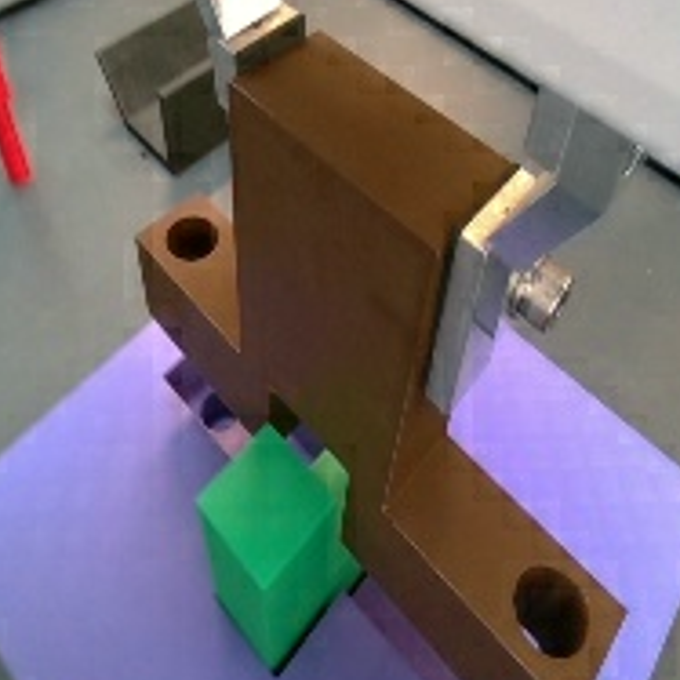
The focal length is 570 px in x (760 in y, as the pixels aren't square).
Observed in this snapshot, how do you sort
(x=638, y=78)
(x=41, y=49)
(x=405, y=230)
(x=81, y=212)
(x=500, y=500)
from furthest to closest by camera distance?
(x=41, y=49), (x=81, y=212), (x=500, y=500), (x=405, y=230), (x=638, y=78)

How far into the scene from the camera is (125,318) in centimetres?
33.9

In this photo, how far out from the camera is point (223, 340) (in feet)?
0.638

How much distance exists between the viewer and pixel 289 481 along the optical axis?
0.170m

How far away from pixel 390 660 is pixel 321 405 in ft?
0.272

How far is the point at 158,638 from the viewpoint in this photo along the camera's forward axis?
196 millimetres

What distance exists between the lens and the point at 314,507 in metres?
0.166

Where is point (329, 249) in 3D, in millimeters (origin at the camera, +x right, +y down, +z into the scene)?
(-3, -16, 134)

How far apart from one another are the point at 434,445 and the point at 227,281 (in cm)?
8.6

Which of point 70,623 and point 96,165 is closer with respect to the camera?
point 70,623

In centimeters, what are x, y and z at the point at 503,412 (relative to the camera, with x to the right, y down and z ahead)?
(7.3, 2.5, 25.6)

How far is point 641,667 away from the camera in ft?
0.670

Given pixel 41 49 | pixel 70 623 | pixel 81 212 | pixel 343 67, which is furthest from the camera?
pixel 41 49

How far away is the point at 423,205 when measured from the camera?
0.118 metres

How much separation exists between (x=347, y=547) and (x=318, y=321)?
0.067m

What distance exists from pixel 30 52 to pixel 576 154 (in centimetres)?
50.7

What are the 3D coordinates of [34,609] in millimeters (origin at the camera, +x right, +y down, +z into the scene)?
(-111, 73, 197)

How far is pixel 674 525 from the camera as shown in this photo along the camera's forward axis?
0.233m

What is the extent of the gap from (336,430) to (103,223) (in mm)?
276

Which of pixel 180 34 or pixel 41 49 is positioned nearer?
pixel 180 34

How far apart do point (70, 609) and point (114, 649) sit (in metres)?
0.021

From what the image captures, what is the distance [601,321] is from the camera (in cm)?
36.1

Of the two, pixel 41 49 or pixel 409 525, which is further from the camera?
pixel 41 49
